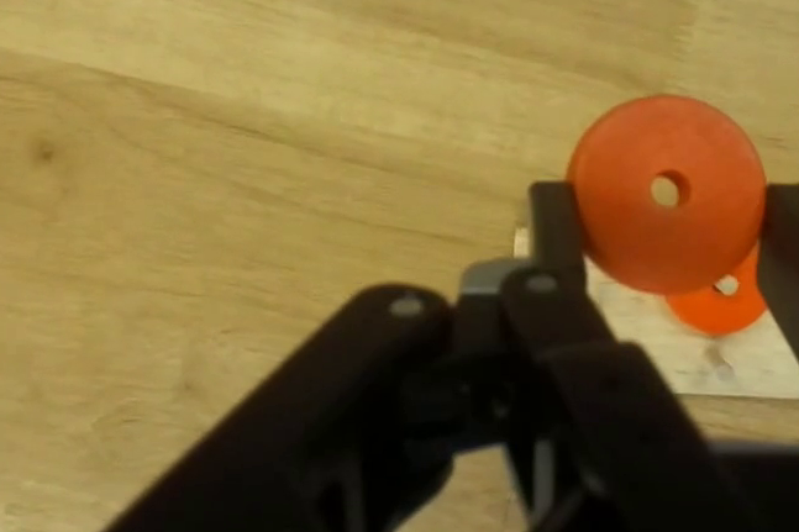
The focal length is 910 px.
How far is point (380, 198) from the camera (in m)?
0.31
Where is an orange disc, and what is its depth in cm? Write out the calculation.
Location: (667, 245)
Endpoints: (646, 98), (695, 289)
Size in the image = √((695 - 646)² + (289 - 98)²) = 197 px
Actual size ≈ 3.6 cm
Distance from the camera = focal length × actual size / size in the image = 910 × 3.6 / 197 = 16.6 cm
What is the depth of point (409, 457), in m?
0.12
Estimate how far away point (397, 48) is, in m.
0.31
